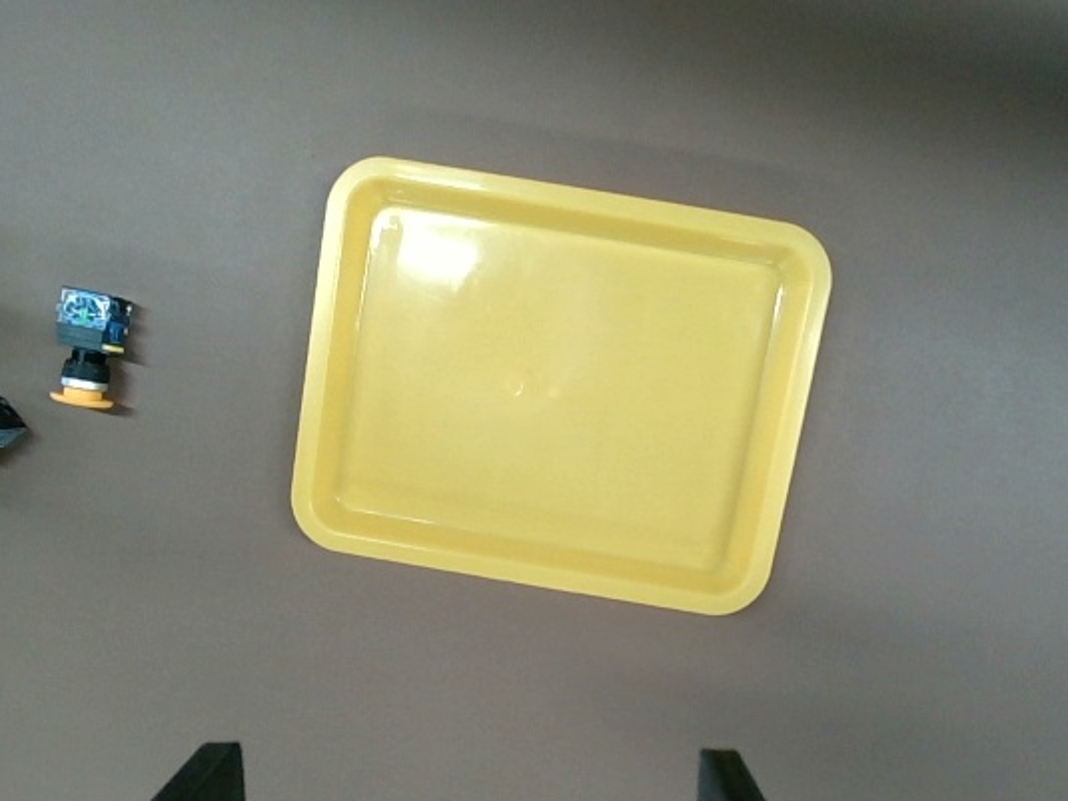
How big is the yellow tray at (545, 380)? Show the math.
Physical size ~ 33.4 cm
Edges: (311, 346), (801, 427)
Apparent size = sqrt((801 - 311)**2 + (427 - 346)**2) = 497 px
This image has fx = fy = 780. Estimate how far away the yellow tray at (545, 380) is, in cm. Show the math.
Distance from the camera = focal length * physical size / apparent size = 780 * 33.4 / 497 = 52.4 cm
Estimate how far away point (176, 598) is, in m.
0.58
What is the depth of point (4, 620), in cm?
58.4
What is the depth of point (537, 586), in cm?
56.3
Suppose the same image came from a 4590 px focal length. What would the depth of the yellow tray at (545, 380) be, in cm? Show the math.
Distance from the camera = focal length * physical size / apparent size = 4590 * 33.4 / 497 = 308.5 cm
